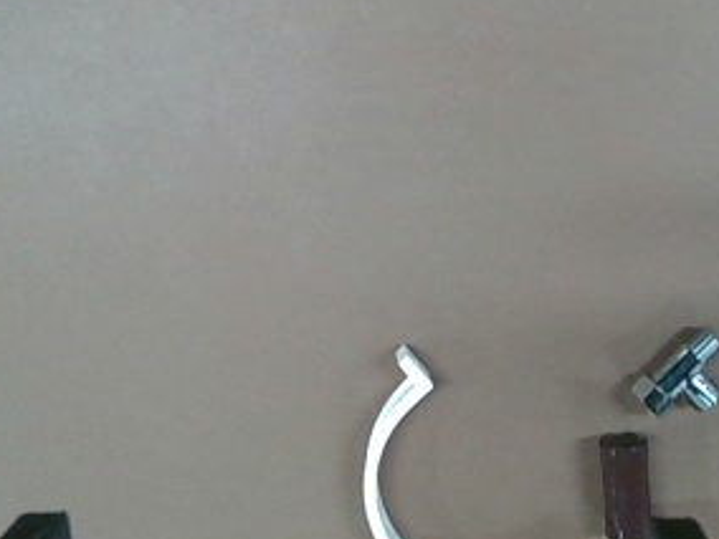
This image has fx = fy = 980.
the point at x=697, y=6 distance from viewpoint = 0.566 metres
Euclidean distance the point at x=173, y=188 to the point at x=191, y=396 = 0.129 metres
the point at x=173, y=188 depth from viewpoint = 0.603 metres
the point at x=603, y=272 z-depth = 0.593 metres
